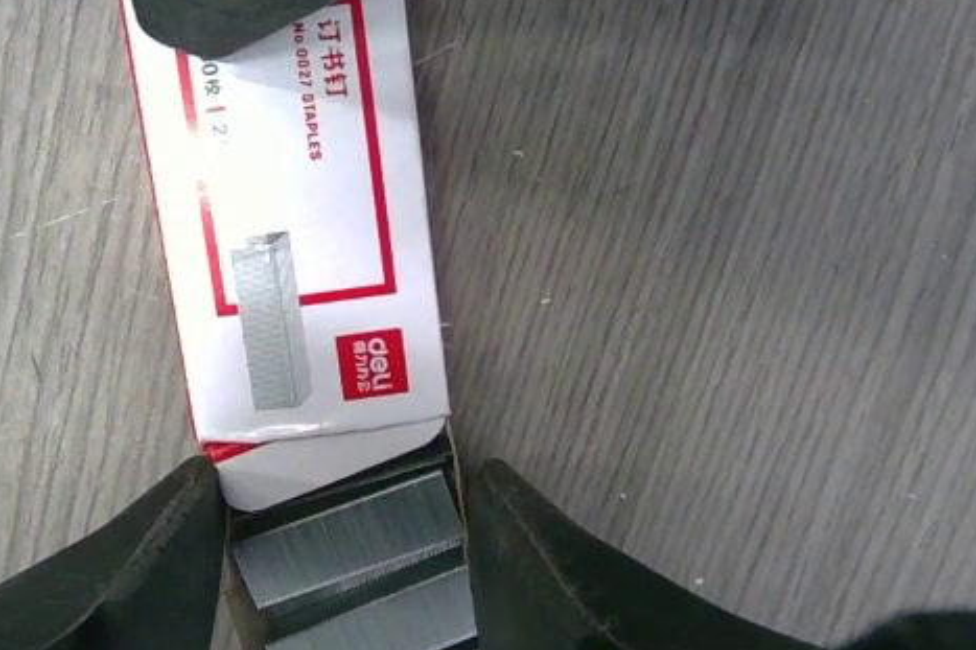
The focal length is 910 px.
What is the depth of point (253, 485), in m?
0.14
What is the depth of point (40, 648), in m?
0.07
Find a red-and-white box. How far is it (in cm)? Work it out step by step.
Pixel: (281, 126)
Edge pixels: (166, 254), (424, 215)
Size in pixels = √((424 − 166)² + (254 − 215)²) = 261 px
True size ≈ 3.8 cm
Depth = focal length × true size ÷ size in pixels = 910 × 3.8 ÷ 261 = 13.2 cm
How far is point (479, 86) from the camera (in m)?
0.14
